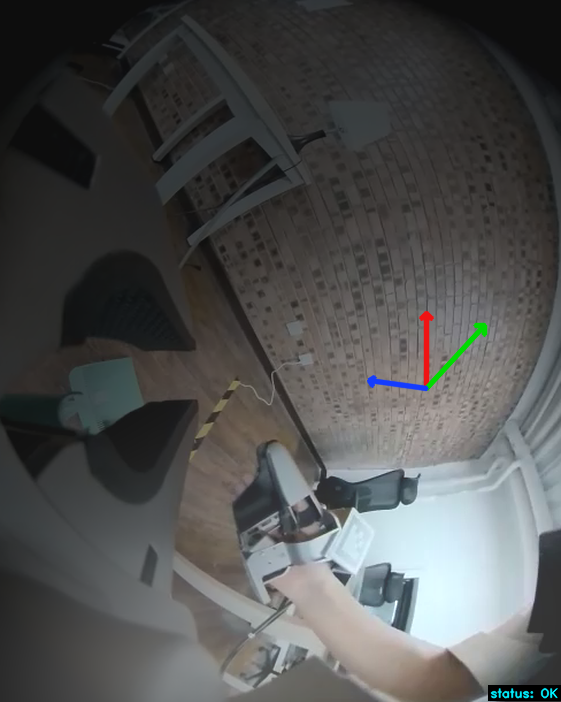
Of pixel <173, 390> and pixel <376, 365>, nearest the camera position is pixel <173, 390>.
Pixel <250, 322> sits one hundred seventeen centimetres from the camera.
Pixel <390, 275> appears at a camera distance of seventy-eight centimetres.
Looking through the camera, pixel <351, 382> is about one hundred twenty-one centimetres away.
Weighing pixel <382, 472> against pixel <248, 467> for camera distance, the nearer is pixel <248, 467>.
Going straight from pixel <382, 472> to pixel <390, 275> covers two hundred twenty-nine centimetres.
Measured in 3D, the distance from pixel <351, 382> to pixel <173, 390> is one hundred thirteen centimetres.
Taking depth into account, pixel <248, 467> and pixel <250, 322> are ninety-seven centimetres apart.
